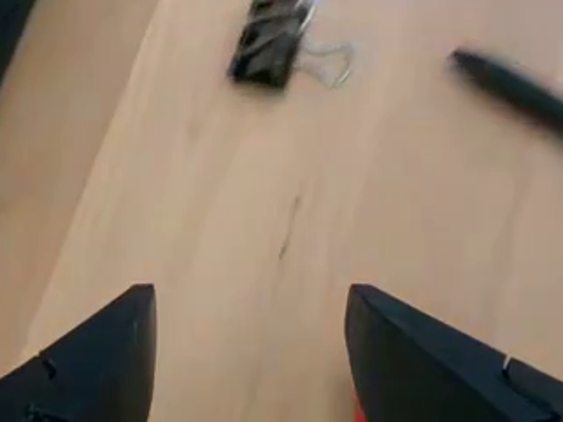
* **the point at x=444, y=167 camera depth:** 194 mm
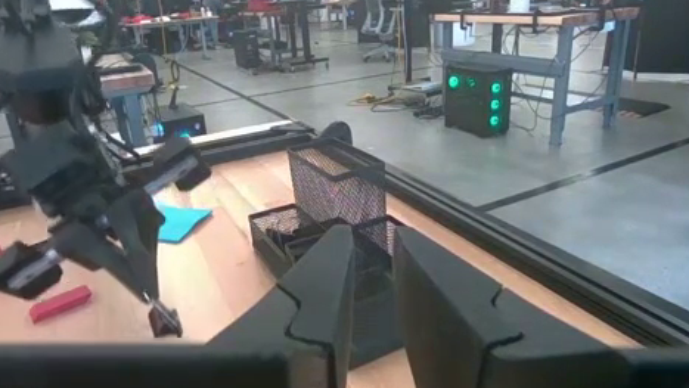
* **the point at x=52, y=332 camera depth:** 391 mm
